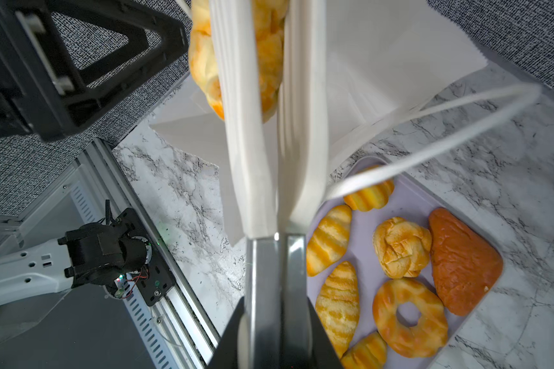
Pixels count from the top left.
1. With the gripper opened to 21 cm, will the doughnut located at column 417, row 341 fit between the fingers?
yes
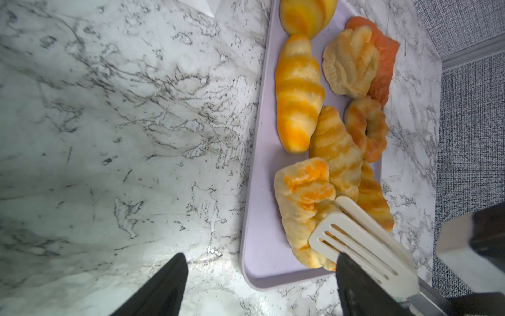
2. With the gripper opened to 4 cm, will the bread located at column 298, row 88 fit between the fingers?
no
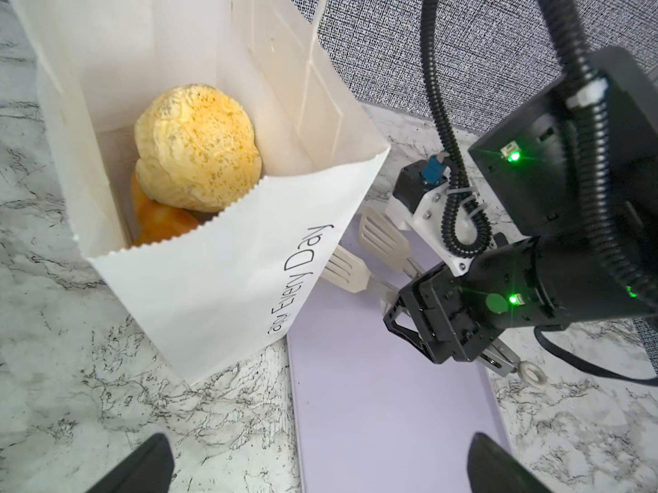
3. With the gripper opened to 3.2 cm, will the round speckled bun fit between the fingers?
no
